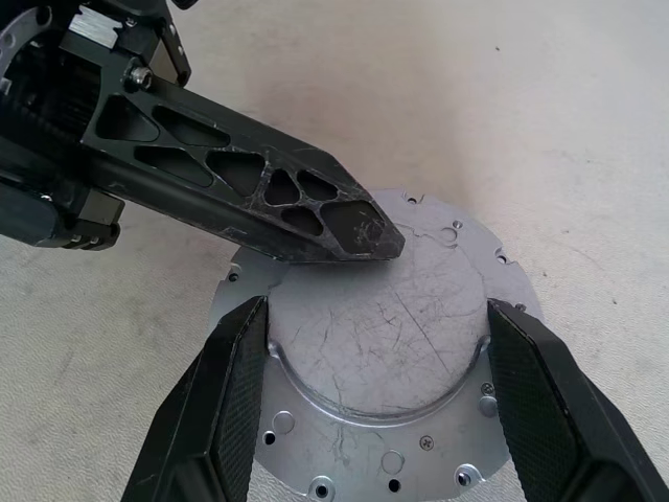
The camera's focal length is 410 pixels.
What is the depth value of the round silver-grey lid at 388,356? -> 9.5 centimeters
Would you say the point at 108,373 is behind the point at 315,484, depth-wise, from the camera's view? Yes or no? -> yes
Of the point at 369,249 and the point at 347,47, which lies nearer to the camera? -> the point at 369,249
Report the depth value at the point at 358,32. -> 23.2 centimeters
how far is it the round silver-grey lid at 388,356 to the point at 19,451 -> 11.7 centimeters
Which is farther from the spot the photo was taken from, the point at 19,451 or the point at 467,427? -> the point at 19,451
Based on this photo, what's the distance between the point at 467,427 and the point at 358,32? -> 21.6 centimeters
